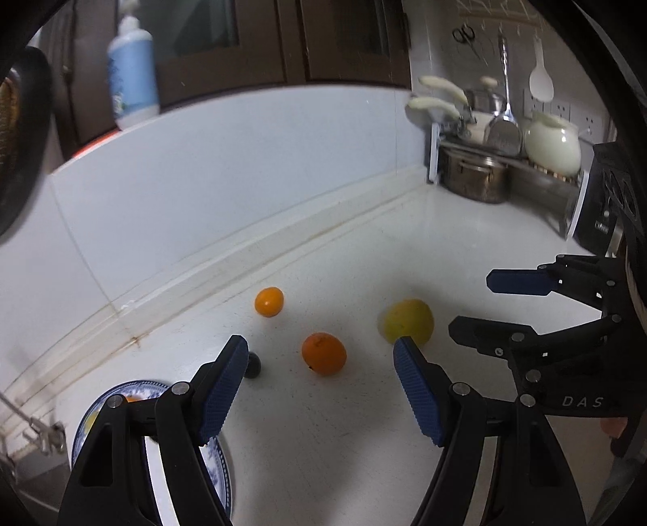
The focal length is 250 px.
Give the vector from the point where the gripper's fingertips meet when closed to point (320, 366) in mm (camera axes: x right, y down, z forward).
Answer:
(0, 43, 72)

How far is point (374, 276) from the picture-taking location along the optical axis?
0.324 m

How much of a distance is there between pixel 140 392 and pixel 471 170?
0.696 meters

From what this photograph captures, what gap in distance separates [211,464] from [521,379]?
217 mm

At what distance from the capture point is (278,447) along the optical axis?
168 mm

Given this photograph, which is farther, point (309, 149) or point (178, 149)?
point (309, 149)

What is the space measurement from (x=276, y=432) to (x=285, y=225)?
28.1 centimetres

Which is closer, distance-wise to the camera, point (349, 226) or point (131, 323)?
point (131, 323)

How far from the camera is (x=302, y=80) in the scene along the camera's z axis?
333mm

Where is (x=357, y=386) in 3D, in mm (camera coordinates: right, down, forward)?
(33, 101, 208)

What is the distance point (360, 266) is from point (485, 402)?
11.37 inches

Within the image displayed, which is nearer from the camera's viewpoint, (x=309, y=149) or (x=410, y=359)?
(x=410, y=359)

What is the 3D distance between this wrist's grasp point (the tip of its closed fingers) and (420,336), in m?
0.119

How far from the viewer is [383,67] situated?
41.6cm

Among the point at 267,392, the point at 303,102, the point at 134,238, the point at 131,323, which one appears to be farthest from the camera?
the point at 303,102

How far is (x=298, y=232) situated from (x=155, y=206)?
21.7 centimetres

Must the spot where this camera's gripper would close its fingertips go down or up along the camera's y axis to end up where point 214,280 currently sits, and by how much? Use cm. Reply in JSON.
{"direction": "up", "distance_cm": 2.7}

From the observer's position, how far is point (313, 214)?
0.388m

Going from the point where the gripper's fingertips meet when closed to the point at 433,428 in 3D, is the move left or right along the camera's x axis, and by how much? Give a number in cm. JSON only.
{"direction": "right", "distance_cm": 3.6}

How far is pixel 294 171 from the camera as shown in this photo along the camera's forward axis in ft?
1.139

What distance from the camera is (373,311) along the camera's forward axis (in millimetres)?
277

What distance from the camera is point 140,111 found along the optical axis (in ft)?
0.582

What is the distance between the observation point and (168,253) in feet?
0.901

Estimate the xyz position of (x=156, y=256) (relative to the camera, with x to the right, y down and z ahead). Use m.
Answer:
(-0.208, -0.023, 0.265)

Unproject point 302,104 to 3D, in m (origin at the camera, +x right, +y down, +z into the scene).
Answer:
(-0.026, -0.245, 0.296)

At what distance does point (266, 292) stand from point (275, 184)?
16.3 cm

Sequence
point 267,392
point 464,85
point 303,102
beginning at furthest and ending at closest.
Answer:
point 464,85 → point 303,102 → point 267,392
